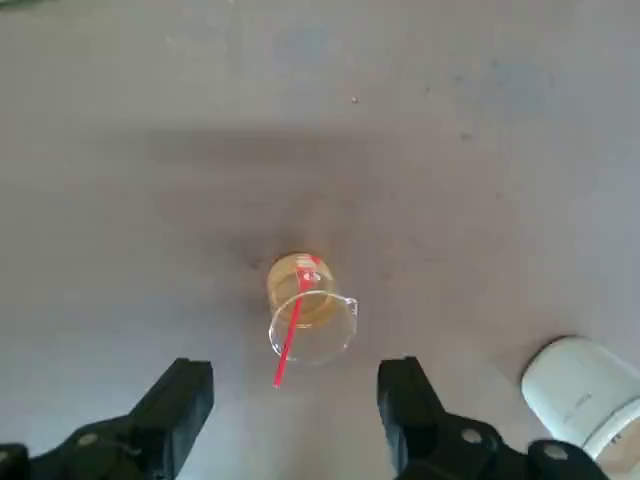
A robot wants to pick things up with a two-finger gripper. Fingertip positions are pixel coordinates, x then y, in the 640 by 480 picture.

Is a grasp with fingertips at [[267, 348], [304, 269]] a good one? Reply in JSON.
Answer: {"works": true}

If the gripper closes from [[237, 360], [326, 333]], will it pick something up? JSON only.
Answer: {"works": false, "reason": "finger_hits_object"}

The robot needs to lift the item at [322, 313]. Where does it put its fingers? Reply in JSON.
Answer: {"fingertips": [[264, 310], [350, 287]]}

